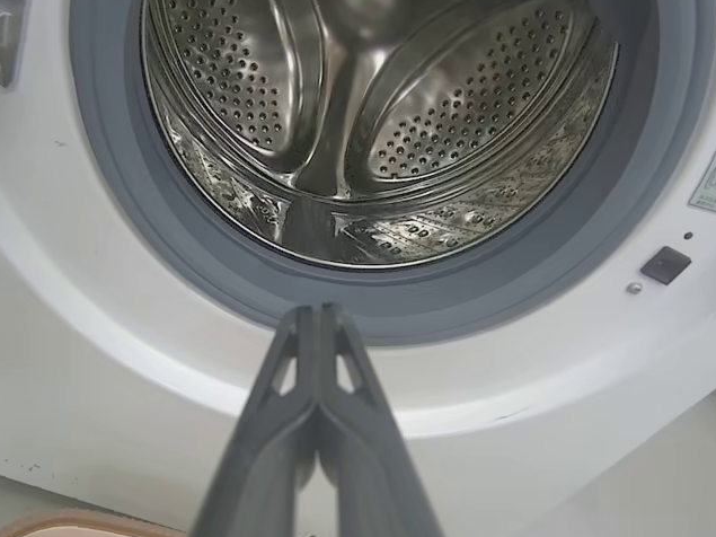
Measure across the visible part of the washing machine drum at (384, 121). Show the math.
Real size ≈ 33.8 cm
Endpoints: (85, 121), (695, 121)
Size in pixels = 695 − 85 = 610 px
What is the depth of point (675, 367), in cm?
37.7
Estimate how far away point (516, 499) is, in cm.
48.0
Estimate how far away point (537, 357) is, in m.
0.41
